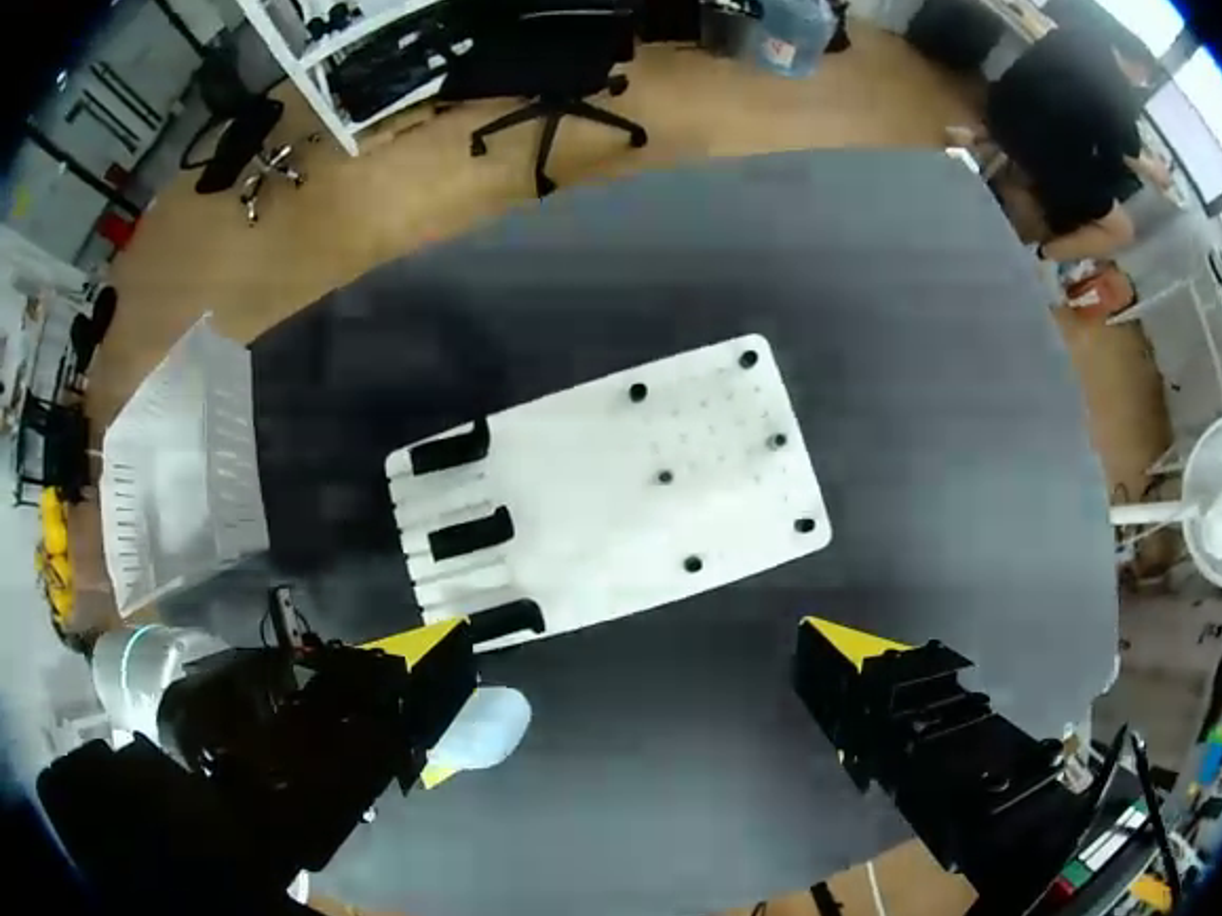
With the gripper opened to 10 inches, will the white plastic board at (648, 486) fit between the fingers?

Yes.

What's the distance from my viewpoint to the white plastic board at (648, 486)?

11.7 inches.

